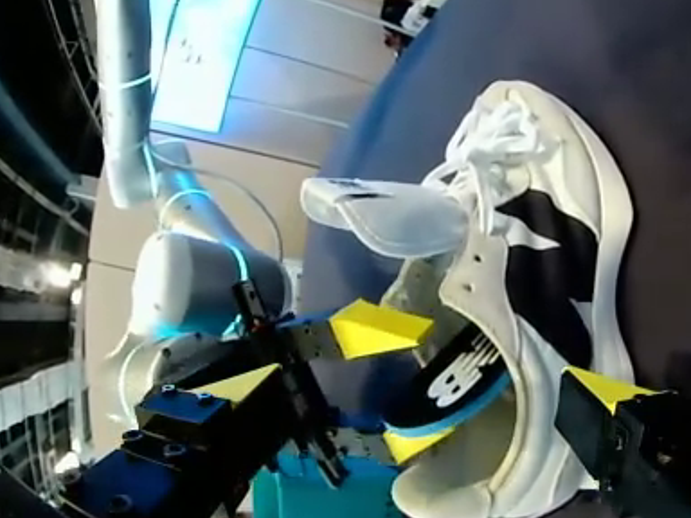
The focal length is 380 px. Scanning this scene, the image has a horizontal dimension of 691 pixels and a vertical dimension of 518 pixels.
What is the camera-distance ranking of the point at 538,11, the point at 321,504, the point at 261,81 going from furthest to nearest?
the point at 261,81
the point at 321,504
the point at 538,11

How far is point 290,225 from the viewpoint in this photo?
87.78 inches

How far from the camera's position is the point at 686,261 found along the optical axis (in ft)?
0.44

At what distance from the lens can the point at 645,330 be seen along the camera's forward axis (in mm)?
154

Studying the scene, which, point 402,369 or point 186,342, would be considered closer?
point 186,342

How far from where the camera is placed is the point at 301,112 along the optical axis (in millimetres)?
2391

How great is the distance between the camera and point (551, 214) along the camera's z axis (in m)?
0.17

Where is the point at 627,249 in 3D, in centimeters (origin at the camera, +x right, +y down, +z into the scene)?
(15.8, -0.3, 17.3)

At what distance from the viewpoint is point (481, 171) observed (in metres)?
0.17

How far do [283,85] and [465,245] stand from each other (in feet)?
8.35

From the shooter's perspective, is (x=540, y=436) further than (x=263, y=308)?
No

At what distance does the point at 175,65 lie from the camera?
1.69 metres

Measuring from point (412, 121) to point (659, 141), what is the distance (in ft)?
1.23

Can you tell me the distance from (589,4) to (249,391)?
0.33 m

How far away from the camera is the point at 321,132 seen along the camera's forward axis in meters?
2.32

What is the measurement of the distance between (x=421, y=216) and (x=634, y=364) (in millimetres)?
145

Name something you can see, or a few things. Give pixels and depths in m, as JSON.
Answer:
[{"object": "shoe", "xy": [544, 241], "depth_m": 0.160}, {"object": "tongue", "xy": [382, 213], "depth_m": 0.147}]

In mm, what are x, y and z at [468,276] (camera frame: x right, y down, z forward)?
(50, 7, 151)
